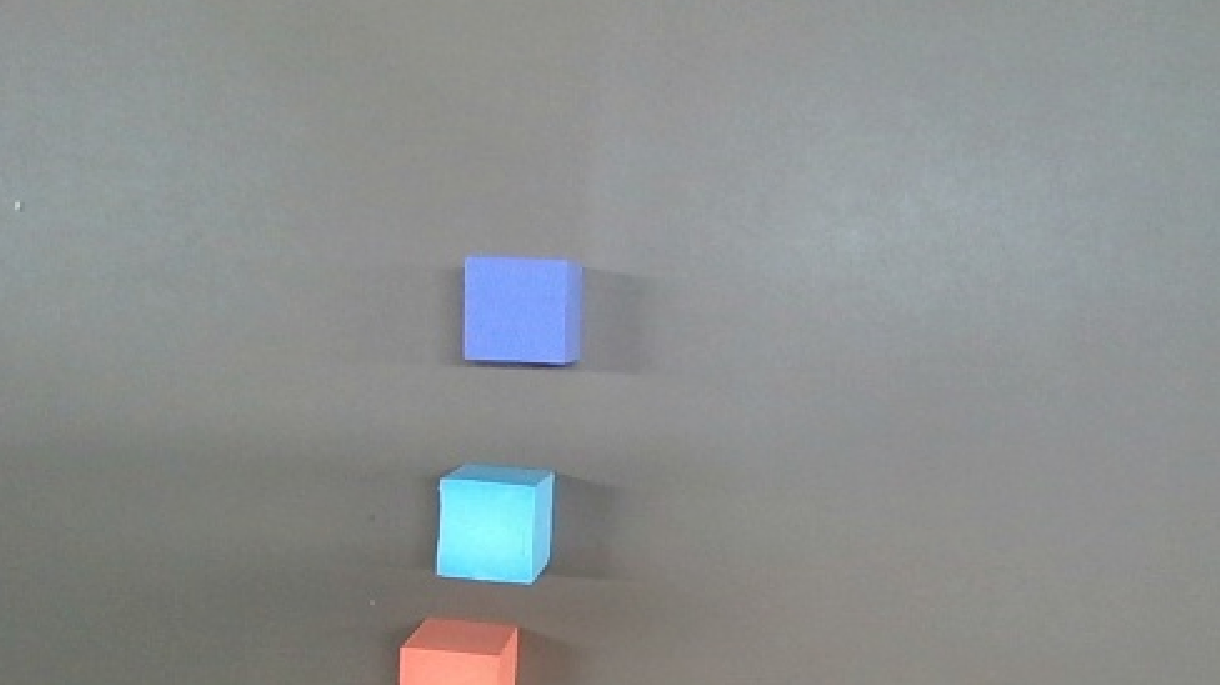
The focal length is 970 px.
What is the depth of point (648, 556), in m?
0.639
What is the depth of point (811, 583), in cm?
63.9
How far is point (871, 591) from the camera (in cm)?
63.9
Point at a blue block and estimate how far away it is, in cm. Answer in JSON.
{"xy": [523, 303], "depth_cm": 56.1}
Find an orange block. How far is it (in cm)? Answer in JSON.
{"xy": [458, 666], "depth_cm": 59.3}
